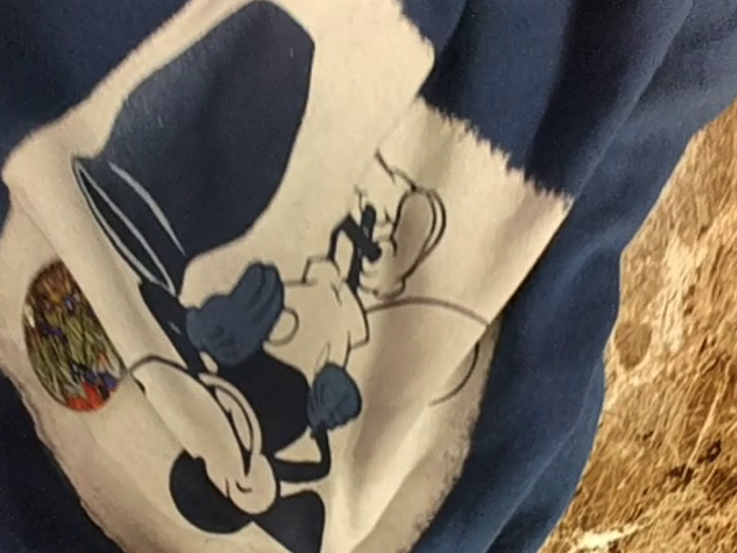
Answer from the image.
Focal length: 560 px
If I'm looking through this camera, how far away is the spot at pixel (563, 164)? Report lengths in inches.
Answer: around 5.4 inches
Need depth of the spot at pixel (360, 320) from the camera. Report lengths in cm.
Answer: around 14.3 centimeters
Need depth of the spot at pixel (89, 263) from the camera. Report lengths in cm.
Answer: around 12.6 centimeters
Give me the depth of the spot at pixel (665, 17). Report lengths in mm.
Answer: around 128 millimeters
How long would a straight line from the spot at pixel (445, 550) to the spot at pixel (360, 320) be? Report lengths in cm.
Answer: around 6.8 centimeters
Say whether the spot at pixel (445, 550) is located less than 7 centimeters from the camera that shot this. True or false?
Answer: false
